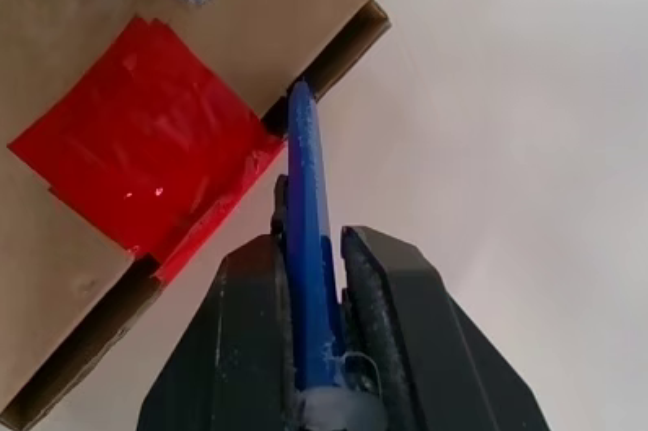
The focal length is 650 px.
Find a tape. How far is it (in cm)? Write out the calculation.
Position in the image: (139, 135)
Endpoints: (80, 80), (221, 219)
Span in pixels = sqrt((221 - 80)^2 + (219 - 80)^2) = 198 px
True span ≈ 3.8 cm
Depth = focal length * true span / span in pixels = 650 * 3.8 / 198 = 12.5 cm
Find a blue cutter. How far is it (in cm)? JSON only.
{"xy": [310, 217], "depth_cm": 8.6}
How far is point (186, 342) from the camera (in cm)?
6.8
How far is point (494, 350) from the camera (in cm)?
6.8
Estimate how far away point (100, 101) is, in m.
0.12
